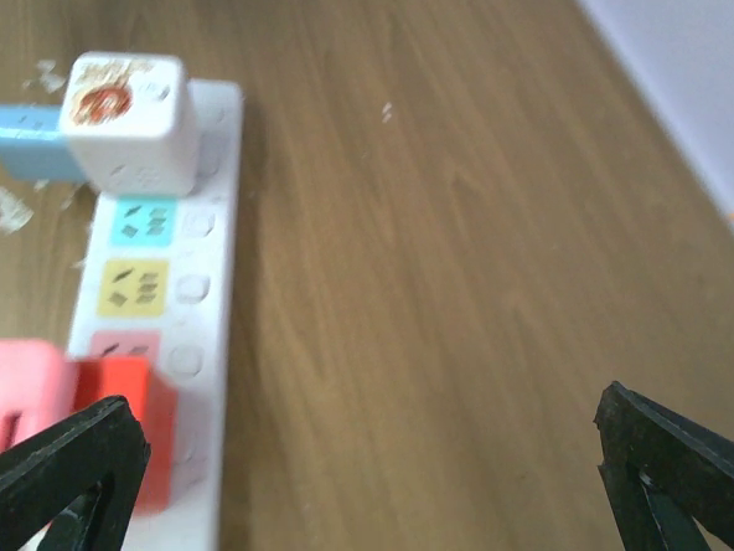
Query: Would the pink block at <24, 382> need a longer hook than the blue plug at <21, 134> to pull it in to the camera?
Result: no
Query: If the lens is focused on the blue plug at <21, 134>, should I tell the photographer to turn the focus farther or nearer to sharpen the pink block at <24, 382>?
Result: nearer
